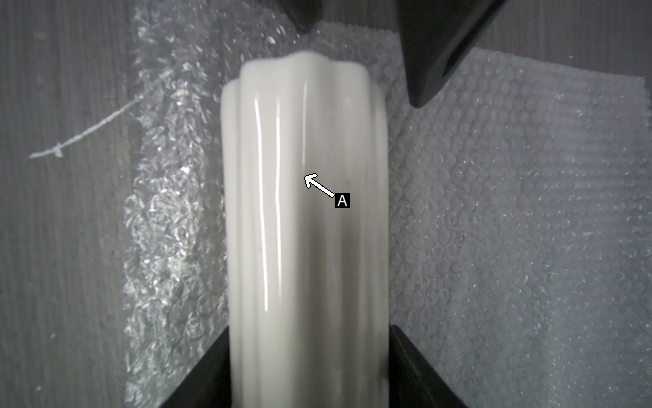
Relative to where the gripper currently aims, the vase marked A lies 3 millimetres left and 66 millimetres up.
